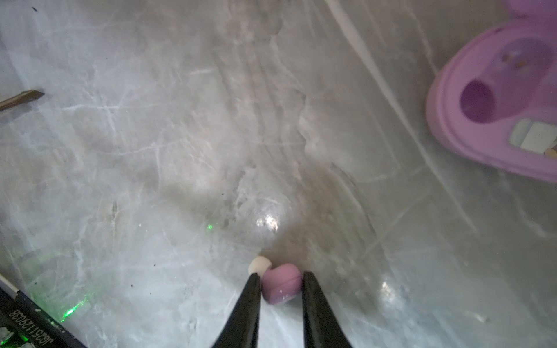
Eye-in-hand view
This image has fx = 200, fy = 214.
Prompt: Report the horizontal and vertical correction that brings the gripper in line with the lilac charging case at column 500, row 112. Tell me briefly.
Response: Just 7.5 cm to the right and 7.5 cm up.

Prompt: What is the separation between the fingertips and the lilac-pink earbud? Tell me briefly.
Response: The fingertips are 0.5 cm from the lilac-pink earbud.

